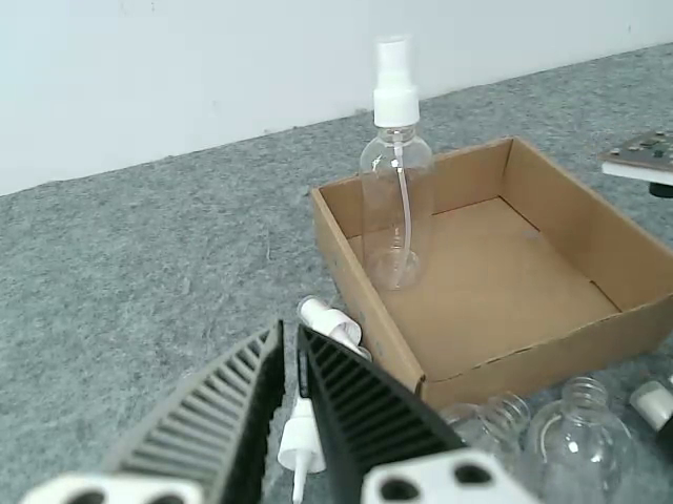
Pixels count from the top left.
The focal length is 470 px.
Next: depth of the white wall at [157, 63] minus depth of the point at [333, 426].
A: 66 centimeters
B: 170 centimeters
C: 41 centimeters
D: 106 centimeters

C

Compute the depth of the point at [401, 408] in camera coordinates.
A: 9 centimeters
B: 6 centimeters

A

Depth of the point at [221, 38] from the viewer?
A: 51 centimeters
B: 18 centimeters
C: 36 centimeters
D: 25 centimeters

A

